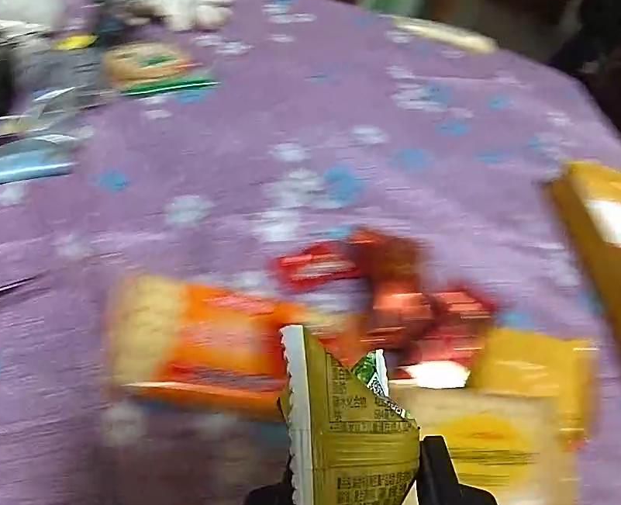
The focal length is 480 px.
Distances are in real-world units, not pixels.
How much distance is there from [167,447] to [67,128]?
9.61 inches

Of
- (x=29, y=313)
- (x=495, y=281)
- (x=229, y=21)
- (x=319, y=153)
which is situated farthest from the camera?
(x=229, y=21)

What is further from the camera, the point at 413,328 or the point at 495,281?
the point at 495,281

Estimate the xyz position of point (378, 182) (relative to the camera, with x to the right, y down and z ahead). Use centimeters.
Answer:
(4.9, -5.1, 34.3)

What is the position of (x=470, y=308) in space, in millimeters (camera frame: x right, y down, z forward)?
(83, 28, 238)

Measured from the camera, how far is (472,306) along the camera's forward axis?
0.238m

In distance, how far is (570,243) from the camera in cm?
35.5

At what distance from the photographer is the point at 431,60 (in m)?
0.533

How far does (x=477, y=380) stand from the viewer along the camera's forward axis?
219 mm

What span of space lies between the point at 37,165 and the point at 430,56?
453mm

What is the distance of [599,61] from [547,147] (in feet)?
10.123

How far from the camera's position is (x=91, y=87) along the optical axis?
32.5 cm

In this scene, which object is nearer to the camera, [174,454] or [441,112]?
[174,454]

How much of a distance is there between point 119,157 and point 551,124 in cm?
47.4

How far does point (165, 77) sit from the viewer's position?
1.206 ft

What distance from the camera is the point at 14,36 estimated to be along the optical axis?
303 millimetres

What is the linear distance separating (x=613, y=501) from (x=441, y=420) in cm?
13.3

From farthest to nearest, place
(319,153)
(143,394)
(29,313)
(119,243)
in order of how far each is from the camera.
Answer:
(319,153), (119,243), (29,313), (143,394)

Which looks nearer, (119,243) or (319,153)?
(119,243)

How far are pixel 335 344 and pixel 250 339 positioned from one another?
0.040 metres

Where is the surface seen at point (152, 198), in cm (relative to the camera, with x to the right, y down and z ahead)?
(-9.9, -3.6, 28.5)

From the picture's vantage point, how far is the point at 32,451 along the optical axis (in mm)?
171

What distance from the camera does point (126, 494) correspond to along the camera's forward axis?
16.8cm
